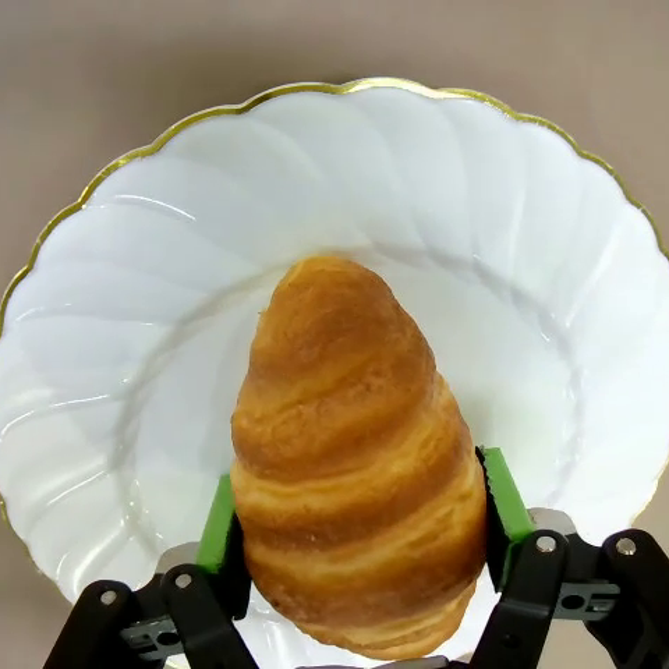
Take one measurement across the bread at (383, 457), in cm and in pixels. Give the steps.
Real size ≈ 5.8 cm
Edge pixels: (233, 457), (477, 457)
Size in pixels = 477 - 233 = 244 px
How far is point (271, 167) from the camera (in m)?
0.102
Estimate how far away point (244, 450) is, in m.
0.109
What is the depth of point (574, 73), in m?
0.108
